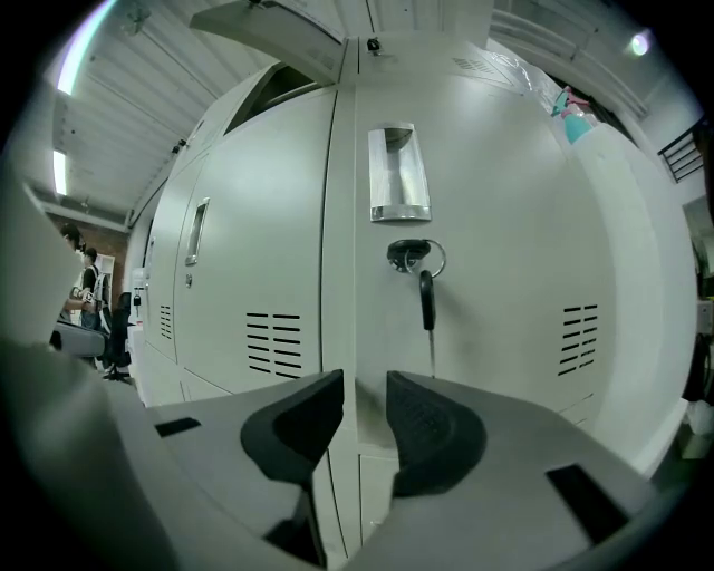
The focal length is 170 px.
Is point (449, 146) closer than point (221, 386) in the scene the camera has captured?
Yes

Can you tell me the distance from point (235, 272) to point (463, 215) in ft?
0.779

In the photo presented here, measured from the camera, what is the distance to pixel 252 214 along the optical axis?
0.169 m

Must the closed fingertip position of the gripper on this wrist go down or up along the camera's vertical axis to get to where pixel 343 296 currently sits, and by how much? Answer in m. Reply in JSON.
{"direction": "up", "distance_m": 0.045}

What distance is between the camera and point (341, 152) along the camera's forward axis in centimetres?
15.0

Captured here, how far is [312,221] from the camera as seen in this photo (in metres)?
0.150

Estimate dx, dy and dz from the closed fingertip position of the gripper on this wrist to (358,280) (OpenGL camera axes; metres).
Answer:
(0.006, 0.058, -0.023)

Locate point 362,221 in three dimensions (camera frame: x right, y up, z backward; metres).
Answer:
(0.002, 0.054, -0.134)

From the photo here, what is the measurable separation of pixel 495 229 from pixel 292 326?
20.1 centimetres

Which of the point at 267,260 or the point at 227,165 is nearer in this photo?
the point at 267,260

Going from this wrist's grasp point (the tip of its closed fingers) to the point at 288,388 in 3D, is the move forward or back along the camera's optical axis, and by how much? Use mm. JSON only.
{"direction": "back", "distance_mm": 30}

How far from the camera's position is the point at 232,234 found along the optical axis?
174 millimetres

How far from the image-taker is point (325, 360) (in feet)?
0.450

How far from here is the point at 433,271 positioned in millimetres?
120

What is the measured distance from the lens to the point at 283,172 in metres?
0.165

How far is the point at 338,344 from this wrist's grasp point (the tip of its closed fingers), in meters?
0.032

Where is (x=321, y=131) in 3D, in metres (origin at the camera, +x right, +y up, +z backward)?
(-0.046, 0.190, -0.160)

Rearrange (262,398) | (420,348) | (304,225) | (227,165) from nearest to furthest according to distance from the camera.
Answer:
(262,398) < (420,348) < (304,225) < (227,165)

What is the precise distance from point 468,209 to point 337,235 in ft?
0.383

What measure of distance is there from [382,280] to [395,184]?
0.087 m

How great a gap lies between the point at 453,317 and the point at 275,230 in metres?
0.184

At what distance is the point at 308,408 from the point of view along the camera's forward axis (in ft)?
0.232

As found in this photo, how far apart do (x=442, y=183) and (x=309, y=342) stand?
0.603ft

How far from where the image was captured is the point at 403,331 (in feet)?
0.398

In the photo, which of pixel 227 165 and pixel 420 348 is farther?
pixel 227 165

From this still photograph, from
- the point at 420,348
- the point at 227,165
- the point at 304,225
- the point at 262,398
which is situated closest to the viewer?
the point at 262,398

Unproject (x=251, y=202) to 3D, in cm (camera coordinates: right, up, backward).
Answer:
(-13.1, 10.2, -17.1)
